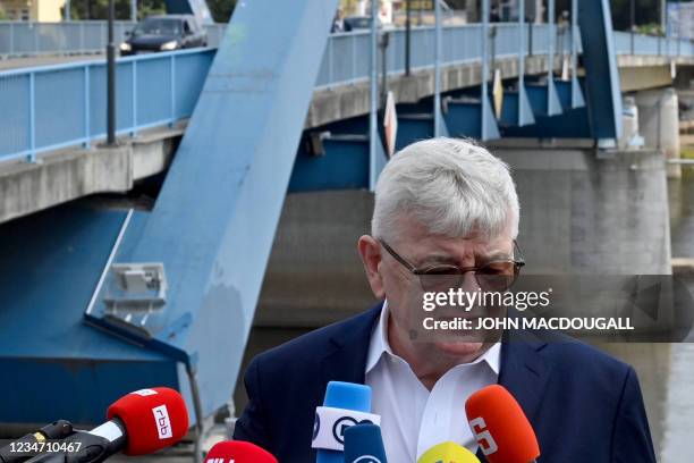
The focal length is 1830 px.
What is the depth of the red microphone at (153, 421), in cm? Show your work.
Edges: (108, 418), (177, 391)
True size parallel to the image plane ≈ 13.3 cm
Apparent size = √((177 - 108)² + (418 - 391)²) = 74 px
Depth = focal length × true size / apparent size = 1830 × 13.3 / 74 = 328.9 cm
